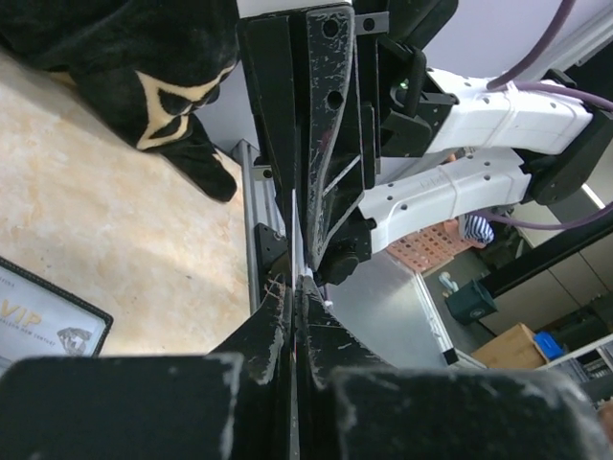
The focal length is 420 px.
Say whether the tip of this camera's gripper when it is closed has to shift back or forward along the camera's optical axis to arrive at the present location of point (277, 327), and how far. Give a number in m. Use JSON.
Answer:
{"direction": "back", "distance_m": 0.055}

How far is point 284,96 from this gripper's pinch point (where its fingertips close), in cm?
9.9

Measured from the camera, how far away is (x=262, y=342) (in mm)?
85

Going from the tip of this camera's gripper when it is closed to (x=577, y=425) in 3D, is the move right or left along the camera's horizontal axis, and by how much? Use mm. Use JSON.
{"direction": "right", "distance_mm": 24}

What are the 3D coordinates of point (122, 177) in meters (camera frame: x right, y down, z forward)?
(-0.203, -0.058, 0.448)

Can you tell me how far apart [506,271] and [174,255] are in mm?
4416

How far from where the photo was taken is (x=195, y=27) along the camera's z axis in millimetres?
424

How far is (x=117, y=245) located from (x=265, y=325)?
0.336m

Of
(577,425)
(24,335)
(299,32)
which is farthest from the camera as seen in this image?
(24,335)

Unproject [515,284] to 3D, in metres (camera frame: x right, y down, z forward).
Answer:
(2.096, 0.543, 4.189)

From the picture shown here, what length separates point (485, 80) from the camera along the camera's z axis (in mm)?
388

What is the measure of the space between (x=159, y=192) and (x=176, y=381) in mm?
483

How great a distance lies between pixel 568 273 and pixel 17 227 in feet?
14.937

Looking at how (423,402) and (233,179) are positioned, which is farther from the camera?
(233,179)

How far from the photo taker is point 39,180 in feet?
1.185

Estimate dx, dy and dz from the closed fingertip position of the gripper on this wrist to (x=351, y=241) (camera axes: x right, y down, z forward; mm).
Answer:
(53, -6, 302)

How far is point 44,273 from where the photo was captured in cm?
31.3

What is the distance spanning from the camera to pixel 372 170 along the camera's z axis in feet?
0.793

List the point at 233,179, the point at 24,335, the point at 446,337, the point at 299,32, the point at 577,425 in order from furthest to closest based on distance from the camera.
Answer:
1. the point at 446,337
2. the point at 233,179
3. the point at 24,335
4. the point at 299,32
5. the point at 577,425

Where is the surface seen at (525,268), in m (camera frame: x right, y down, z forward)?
(2.174, 0.386, 4.156)

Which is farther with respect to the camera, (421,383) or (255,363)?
(255,363)

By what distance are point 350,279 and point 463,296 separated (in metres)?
3.959

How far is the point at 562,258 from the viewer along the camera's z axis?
399.6 centimetres

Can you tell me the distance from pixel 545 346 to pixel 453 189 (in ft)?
11.437

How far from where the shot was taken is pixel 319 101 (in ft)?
0.650

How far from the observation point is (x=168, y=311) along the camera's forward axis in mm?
385

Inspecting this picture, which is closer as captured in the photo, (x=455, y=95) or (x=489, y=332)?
(x=455, y=95)
